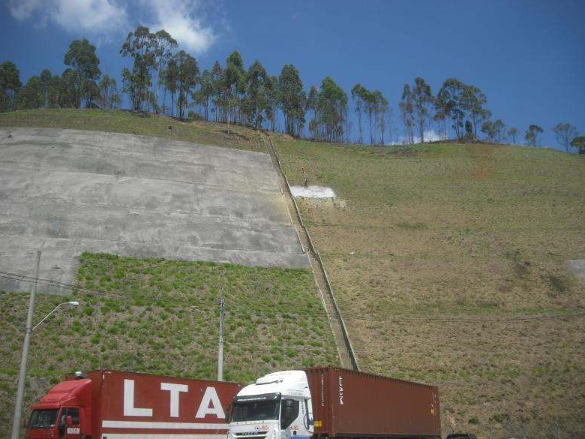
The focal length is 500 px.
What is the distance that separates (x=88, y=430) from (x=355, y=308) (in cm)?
2396

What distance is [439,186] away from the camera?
218ft

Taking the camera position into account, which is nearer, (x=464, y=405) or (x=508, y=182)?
(x=464, y=405)

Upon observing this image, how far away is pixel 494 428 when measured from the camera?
27.5 m

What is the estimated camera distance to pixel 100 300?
1277 inches

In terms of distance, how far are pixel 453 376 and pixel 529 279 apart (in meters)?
16.9

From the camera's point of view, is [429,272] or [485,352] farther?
[429,272]

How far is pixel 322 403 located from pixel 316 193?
1739 inches

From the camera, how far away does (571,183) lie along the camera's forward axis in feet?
232

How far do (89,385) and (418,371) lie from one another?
2103cm

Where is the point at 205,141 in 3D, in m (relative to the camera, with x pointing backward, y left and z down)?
(-71.71, 12.53, -11.28)

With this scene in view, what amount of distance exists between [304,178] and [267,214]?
15.8m

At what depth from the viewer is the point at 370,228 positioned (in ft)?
172

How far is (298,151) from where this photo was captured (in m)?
77.9

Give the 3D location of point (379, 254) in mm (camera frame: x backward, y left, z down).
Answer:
(-46644, -8127, 3236)

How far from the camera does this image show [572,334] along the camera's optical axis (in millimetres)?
36125

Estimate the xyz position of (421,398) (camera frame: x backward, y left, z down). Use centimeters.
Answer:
(-2331, -602, 839)

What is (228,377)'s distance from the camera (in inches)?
1118

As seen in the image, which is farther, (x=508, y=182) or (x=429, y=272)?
(x=508, y=182)

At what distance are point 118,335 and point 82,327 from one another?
2.19 metres

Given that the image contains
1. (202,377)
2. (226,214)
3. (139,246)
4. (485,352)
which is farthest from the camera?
(226,214)

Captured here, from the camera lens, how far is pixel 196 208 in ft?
159

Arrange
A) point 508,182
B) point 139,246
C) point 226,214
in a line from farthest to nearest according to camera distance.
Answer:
point 508,182 → point 226,214 → point 139,246
